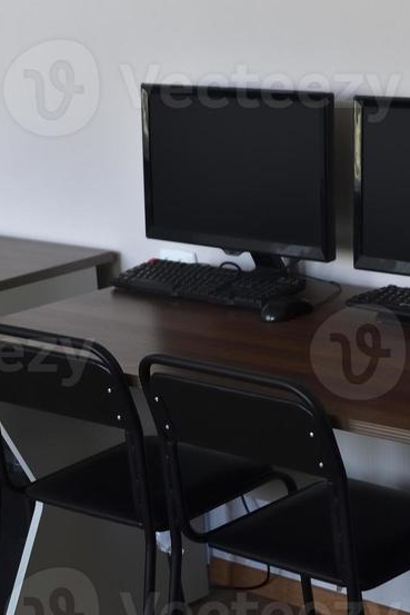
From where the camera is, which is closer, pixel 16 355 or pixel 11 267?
pixel 16 355

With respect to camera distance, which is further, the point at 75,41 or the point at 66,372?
the point at 75,41

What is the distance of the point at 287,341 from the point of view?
8.91 feet

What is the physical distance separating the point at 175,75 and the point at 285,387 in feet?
4.23

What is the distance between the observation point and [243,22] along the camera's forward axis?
3.16 meters

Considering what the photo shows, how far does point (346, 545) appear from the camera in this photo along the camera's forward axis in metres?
2.28

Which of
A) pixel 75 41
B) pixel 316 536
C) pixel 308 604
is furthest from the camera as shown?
pixel 75 41

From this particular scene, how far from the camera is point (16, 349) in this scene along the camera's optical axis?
2.61m

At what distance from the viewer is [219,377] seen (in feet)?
8.20

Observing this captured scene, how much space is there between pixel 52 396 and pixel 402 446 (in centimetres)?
82

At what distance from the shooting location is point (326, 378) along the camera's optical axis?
8.10ft

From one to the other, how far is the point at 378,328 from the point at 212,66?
2.65 ft

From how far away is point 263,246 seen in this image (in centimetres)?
304

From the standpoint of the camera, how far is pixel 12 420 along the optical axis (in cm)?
302

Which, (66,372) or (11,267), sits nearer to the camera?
(66,372)

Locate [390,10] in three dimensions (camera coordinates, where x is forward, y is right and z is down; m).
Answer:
(2.90, 0.37, -0.59)

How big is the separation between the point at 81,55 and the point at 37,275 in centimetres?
55

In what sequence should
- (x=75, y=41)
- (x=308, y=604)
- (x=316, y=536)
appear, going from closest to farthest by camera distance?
(x=316, y=536) → (x=308, y=604) → (x=75, y=41)

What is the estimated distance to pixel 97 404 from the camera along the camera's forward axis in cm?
257

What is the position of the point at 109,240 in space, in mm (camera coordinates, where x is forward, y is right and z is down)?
(3572, -235, -164)

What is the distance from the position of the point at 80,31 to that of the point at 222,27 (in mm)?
449

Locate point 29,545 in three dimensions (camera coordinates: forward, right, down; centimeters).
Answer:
(308, -38, 51)

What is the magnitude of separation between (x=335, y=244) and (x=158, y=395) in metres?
0.70
